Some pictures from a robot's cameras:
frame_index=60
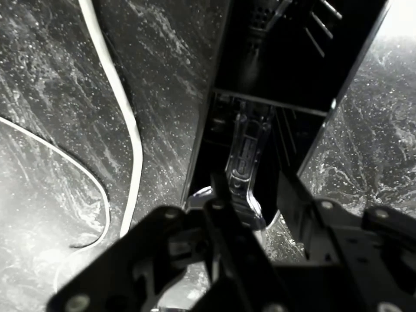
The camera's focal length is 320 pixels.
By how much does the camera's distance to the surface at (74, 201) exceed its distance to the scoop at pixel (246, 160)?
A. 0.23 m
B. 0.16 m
B
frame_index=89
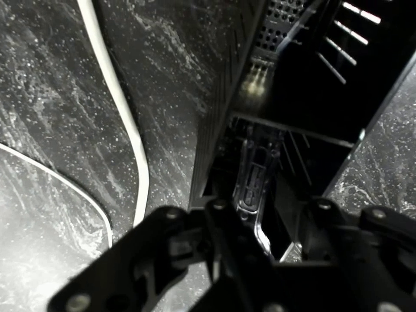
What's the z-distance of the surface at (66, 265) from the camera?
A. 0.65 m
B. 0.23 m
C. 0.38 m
C
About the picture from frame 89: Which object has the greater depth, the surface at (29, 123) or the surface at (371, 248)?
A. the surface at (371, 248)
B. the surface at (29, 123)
B
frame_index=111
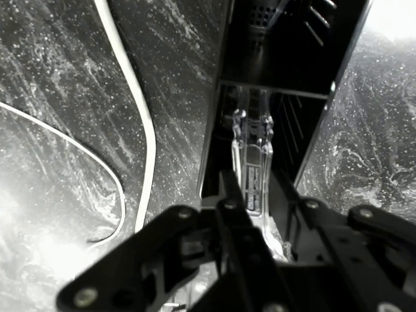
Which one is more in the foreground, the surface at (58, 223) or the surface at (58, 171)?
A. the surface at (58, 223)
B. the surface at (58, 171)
B
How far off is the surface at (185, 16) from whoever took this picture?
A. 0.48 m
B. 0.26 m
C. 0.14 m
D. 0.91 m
B
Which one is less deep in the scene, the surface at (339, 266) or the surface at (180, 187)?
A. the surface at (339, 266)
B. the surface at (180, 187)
A
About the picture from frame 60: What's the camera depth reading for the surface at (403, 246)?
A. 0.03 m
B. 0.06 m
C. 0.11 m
C
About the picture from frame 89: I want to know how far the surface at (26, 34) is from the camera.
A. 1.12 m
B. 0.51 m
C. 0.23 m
C
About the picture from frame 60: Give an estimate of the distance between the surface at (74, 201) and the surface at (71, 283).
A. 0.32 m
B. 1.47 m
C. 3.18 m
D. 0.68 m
A
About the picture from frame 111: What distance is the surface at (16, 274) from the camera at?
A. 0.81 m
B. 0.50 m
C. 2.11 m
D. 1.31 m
B
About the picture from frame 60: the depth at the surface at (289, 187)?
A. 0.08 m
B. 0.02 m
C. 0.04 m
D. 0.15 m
D
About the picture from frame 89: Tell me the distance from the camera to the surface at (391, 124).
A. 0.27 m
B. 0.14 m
A
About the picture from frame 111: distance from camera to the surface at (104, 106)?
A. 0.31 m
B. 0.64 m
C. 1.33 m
A
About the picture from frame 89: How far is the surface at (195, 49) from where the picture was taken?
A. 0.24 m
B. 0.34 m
A
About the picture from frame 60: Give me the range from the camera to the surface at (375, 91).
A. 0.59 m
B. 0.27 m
B
